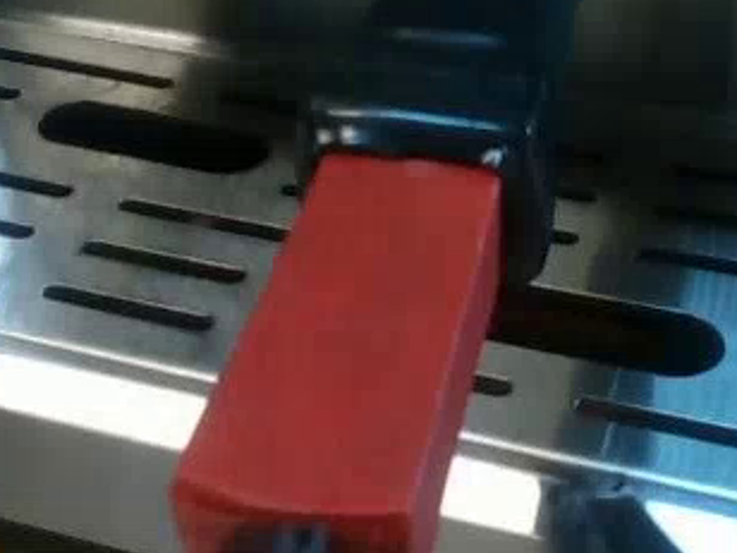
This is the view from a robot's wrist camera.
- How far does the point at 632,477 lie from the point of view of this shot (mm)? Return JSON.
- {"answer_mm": 245}
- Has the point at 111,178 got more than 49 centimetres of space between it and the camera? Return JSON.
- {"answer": false}
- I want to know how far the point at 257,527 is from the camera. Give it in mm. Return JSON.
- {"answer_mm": 119}
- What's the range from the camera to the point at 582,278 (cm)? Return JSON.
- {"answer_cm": 28.7}
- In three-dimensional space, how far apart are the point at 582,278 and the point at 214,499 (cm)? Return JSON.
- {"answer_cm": 17.7}
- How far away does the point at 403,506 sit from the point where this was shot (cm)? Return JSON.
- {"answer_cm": 11.7}
